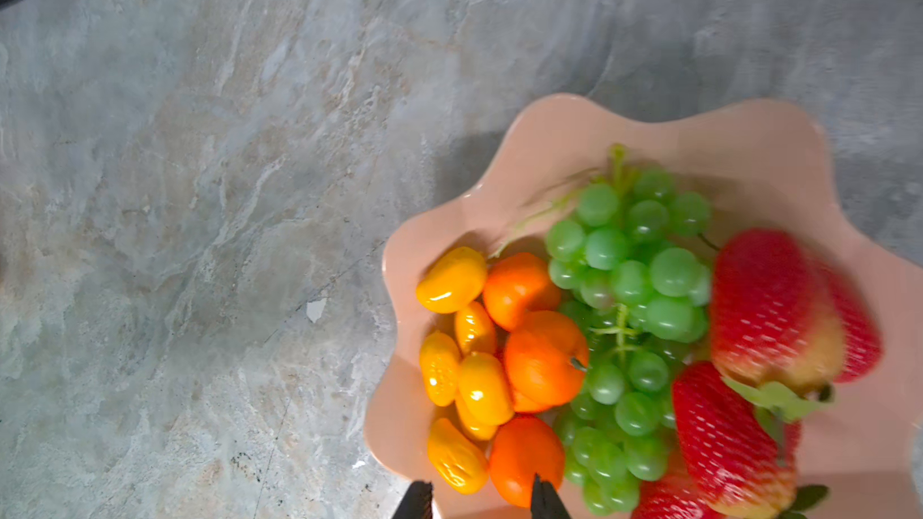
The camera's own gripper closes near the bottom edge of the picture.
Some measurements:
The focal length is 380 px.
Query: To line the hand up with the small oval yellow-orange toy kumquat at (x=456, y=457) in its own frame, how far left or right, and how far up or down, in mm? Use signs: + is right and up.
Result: -9, -80
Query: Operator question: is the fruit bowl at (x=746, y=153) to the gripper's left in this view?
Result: No.
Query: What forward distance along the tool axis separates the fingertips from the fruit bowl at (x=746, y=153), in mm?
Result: 111
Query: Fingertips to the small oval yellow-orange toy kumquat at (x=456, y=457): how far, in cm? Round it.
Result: 11
